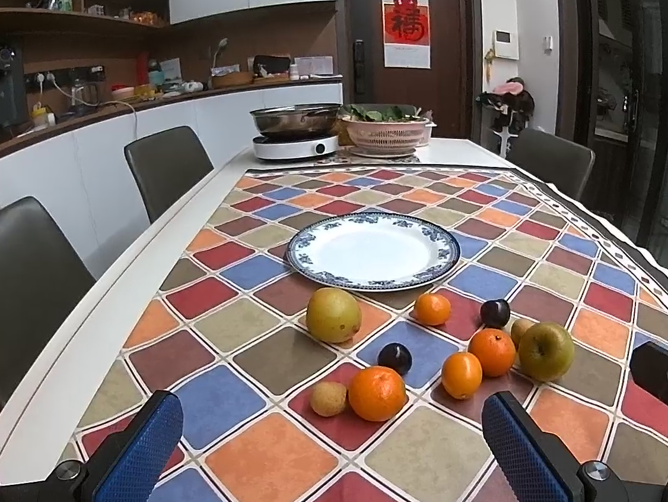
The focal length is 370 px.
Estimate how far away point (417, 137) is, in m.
0.905
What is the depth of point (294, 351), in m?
0.316
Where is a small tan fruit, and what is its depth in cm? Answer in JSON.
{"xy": [328, 397], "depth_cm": 24.5}
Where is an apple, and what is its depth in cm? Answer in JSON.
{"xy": [545, 351], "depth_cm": 24.6}
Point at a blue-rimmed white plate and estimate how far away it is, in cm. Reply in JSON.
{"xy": [371, 249], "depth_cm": 47.0}
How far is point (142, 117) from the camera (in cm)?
129.6
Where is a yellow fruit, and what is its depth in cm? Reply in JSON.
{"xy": [334, 316], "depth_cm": 29.8}
